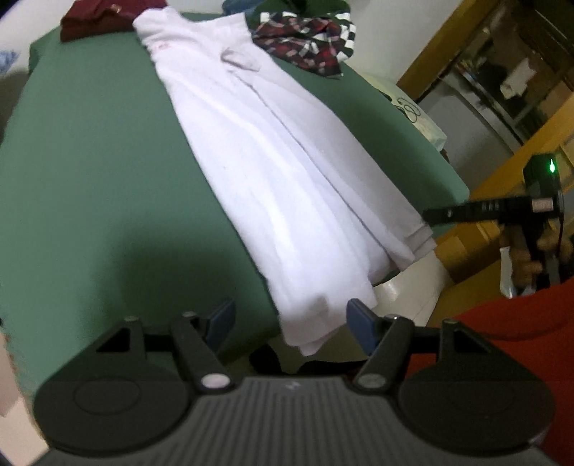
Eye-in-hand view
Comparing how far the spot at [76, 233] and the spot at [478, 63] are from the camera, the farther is the spot at [478, 63].
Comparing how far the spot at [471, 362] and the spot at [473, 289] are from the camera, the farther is the spot at [473, 289].
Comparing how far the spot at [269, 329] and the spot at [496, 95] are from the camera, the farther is the spot at [496, 95].
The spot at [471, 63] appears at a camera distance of 1.70 m.
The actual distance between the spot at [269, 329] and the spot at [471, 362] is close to 0.15 m.
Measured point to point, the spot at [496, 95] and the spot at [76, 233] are 2.91 m apart.
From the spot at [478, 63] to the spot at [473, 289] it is 2.13 m.
